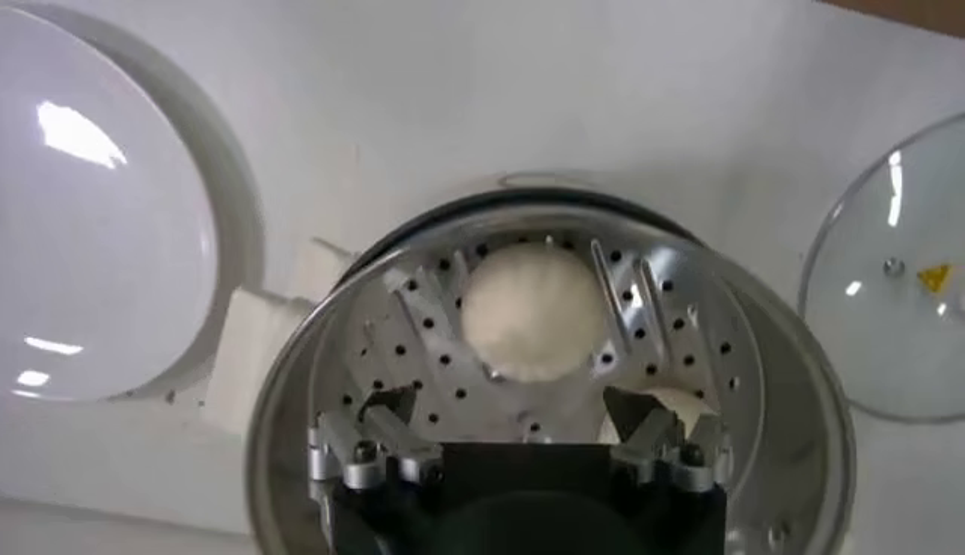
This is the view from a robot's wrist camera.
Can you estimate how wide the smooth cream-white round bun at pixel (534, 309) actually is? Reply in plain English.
Just about 7.5 centimeters.
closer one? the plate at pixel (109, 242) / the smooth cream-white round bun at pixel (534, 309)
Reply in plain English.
Should be the smooth cream-white round bun.
